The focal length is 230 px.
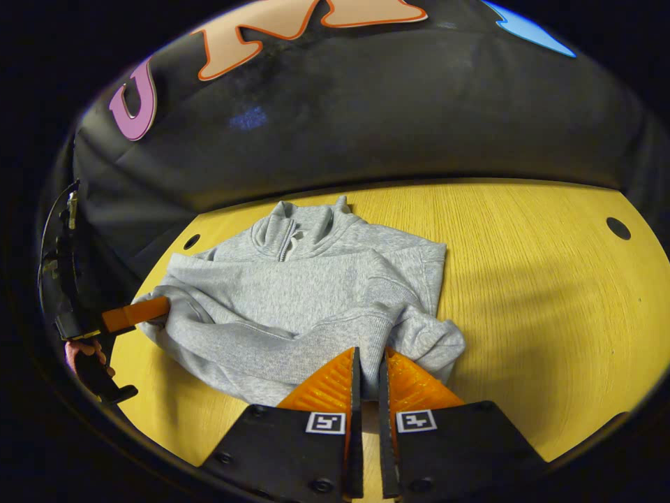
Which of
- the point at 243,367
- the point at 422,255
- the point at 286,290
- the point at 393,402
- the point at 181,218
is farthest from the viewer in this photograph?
the point at 181,218

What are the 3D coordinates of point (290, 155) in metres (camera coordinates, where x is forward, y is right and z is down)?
(0.364, -0.085, -0.193)

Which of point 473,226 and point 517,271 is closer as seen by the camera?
point 517,271

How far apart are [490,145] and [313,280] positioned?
34.7 centimetres

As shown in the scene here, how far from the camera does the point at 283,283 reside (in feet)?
0.824

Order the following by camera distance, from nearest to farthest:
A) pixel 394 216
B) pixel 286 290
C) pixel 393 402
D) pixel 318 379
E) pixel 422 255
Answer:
pixel 393 402 → pixel 318 379 → pixel 422 255 → pixel 286 290 → pixel 394 216

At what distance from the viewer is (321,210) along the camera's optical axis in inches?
12.78

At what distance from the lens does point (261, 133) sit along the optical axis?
33.7 cm

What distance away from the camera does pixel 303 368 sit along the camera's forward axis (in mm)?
147

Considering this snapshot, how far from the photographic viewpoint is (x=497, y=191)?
266 mm

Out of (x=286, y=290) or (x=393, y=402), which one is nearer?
(x=393, y=402)

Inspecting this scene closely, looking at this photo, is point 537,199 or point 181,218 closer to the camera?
point 537,199

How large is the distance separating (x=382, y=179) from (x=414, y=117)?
137 millimetres

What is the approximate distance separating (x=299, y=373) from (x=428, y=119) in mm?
383

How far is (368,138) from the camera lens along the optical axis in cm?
31.1

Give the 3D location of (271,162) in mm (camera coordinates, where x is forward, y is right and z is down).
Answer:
(383, -125, -189)

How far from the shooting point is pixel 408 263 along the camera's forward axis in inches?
8.28

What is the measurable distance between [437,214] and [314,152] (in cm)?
23.6

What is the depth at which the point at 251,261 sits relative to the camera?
0.299 m

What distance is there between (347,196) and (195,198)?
16.53 inches

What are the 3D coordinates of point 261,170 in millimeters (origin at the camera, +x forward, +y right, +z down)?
(401, -150, -178)

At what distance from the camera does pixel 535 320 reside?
129 millimetres

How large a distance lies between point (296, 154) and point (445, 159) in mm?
253
